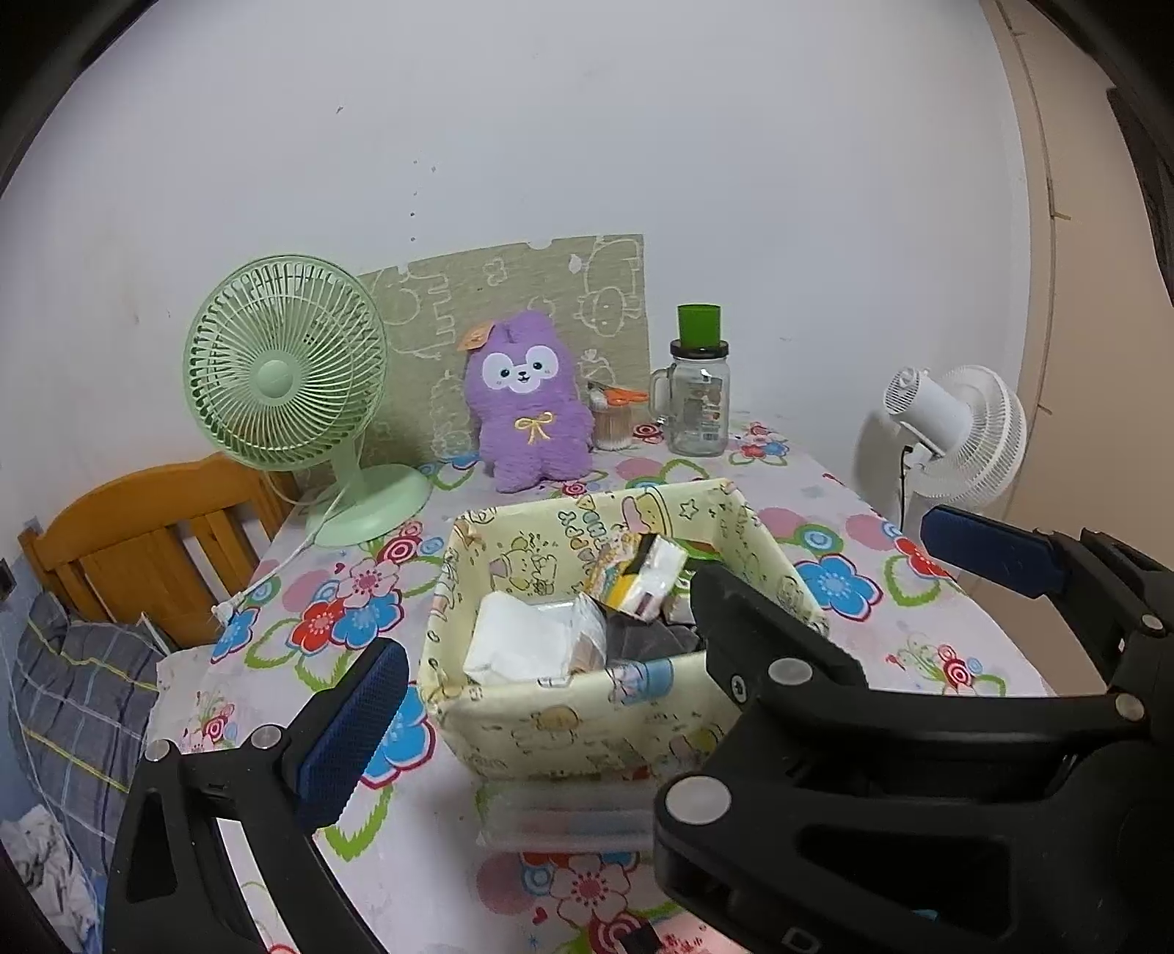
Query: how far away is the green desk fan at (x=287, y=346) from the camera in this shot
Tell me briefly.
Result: Maybe 0.306 metres.
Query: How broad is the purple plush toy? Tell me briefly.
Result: Just about 0.120 metres.
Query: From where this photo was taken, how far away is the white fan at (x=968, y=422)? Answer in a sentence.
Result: I'd say 0.550 metres.
